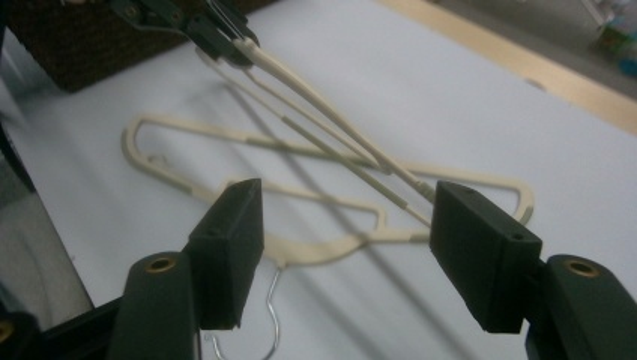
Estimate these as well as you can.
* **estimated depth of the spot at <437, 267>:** 27 centimetres
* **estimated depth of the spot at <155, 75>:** 40 centimetres
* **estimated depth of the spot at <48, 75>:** 37 centimetres
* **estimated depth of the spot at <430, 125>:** 36 centimetres
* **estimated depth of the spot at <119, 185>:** 31 centimetres
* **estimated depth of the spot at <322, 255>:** 27 centimetres
